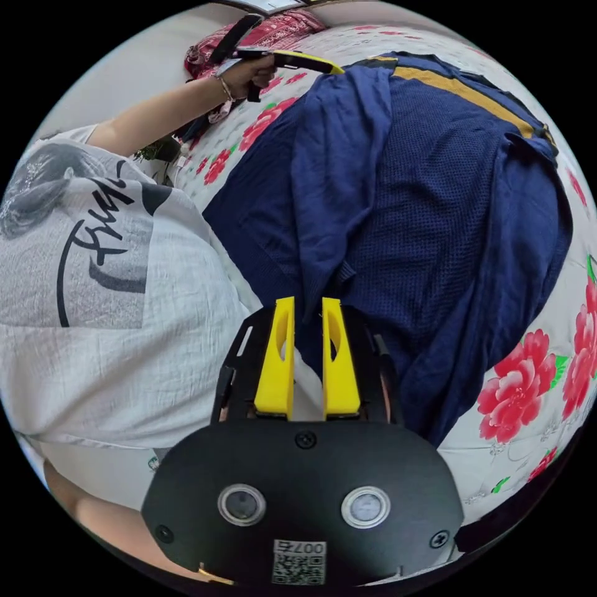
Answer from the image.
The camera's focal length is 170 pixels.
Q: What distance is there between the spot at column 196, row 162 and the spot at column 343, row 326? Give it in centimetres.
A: Approximately 82.0 centimetres.
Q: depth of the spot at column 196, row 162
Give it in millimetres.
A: The camera is 478 millimetres from the spot at column 196, row 162.
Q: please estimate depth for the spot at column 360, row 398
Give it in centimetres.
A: Its depth is about 6.0 centimetres.
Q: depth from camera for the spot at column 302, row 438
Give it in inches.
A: 1.8 inches from the camera.
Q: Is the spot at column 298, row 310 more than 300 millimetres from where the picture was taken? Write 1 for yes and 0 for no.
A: 0
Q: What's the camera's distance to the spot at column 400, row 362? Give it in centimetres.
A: Close to 13.2 centimetres.
